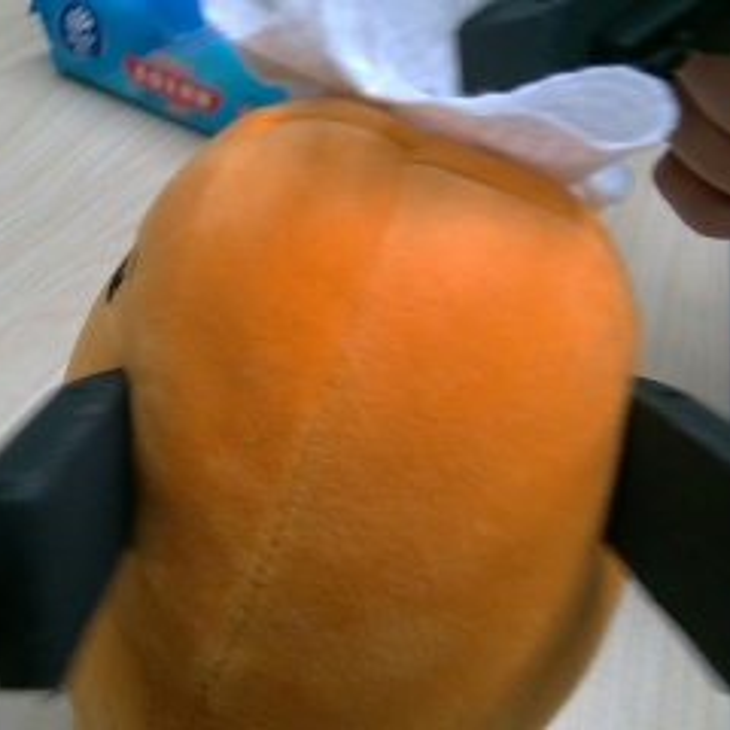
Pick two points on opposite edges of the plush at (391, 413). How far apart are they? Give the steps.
True span ≈ 6.2 cm
Opposite edges: (132, 413), (625, 413)
Apparent span = 625 - 132 = 493 px
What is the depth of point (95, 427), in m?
0.07
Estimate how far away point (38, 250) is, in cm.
27.1
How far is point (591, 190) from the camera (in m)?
0.08
